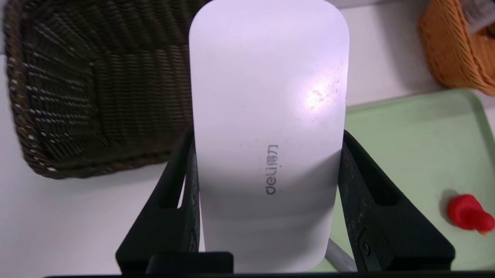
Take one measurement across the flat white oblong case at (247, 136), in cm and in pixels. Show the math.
Physical size: about 6.8 cm
Opposite edges: (194, 136), (342, 136)
Size in pixels = 342 - 194 = 148 px
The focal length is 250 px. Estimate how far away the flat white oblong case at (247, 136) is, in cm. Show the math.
Depth = focal length * physical size / size in pixels = 250 * 6.8 / 148 = 11.5 cm
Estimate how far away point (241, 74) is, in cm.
10.5
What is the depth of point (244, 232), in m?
0.125
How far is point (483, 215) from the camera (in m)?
0.327
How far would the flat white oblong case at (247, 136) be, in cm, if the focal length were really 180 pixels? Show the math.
Depth = focal length * physical size / size in pixels = 180 * 6.8 / 148 = 8.3 cm
